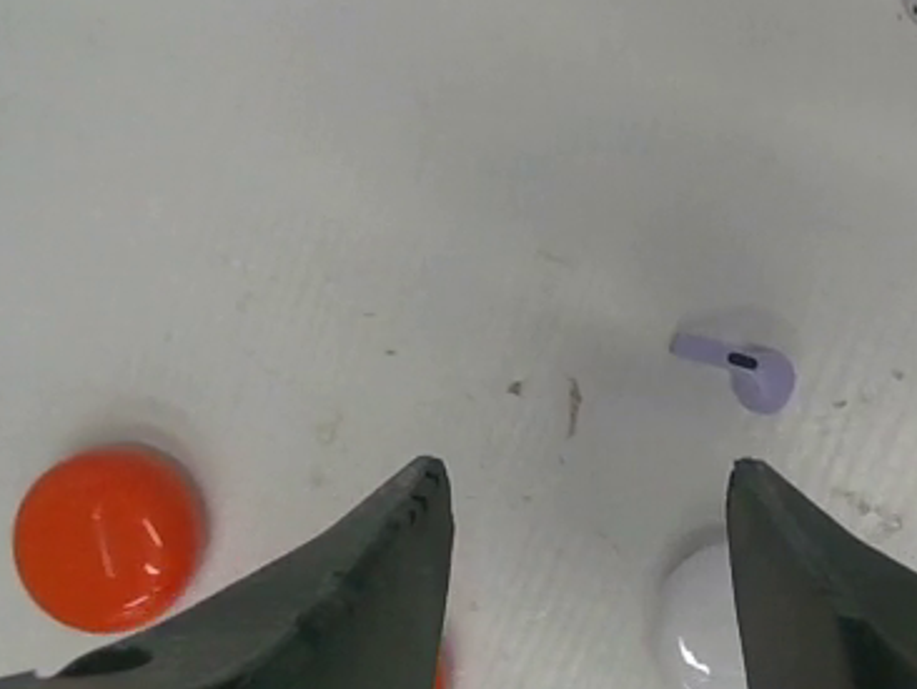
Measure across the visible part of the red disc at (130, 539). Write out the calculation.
True span ≈ 4.9 cm
Endpoints: (13, 539), (209, 539)
Span in pixels = 209 − 13 = 196 px
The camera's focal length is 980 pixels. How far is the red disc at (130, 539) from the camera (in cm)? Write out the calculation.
Depth = focal length × true span ÷ span in pixels = 980 × 4.9 ÷ 196 = 24.5 cm
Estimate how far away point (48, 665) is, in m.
0.275
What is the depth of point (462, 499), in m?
0.265
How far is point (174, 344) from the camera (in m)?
0.269
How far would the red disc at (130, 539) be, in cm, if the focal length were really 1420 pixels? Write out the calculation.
Depth = focal length × true span ÷ span in pixels = 1420 × 4.9 ÷ 196 = 35.5 cm
